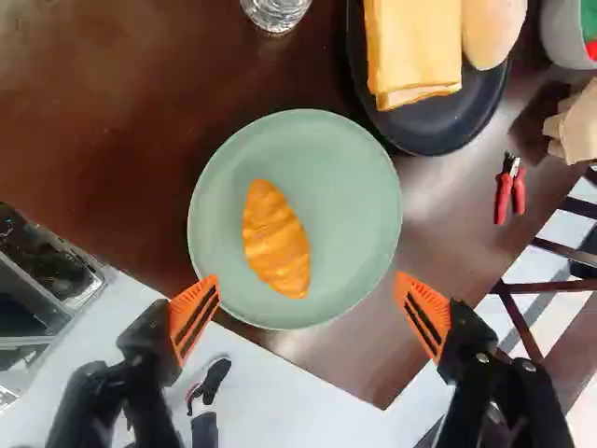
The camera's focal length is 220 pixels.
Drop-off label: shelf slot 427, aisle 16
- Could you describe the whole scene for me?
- A dark brown table is seen from above, with a croissant on a pale green plate in the middle and a dark plate holding more food near the top. A pair of small red-handled pliers lies to the right, and the bottom of a clear glass shows at the top edge. Two black gripper fingers with orange ridged tips reach in from the bottom, above a pale floor.
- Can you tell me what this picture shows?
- It shows a croissant on a pale green plate on a dark brown table, with a gripper's orange-tipped fingers reaching in from below.
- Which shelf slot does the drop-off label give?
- The label gives shelf slot 427.
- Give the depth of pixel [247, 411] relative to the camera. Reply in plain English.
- Pixel [247, 411] lies at roughly 130.5 centimeters from the camera.
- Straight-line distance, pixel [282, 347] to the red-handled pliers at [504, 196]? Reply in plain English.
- From pixel [282, 347] to the red-handled pliers at [504, 196] it is 43.5 centimeters.
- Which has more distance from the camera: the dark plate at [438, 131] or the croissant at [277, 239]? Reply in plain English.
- Depth comparison of the croissant at [277, 239] and the dark plate at [438, 131]: the farther is the dark plate.
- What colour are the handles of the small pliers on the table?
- The pliers' handles are red.
